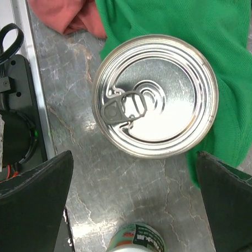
To bring the tool in line with the green cloth seen at <208, 50>, nudge it right.
Projected onto the approach axis, the distance from the fingertips to the green cloth seen at <208, 50> comes to 12.2 cm.
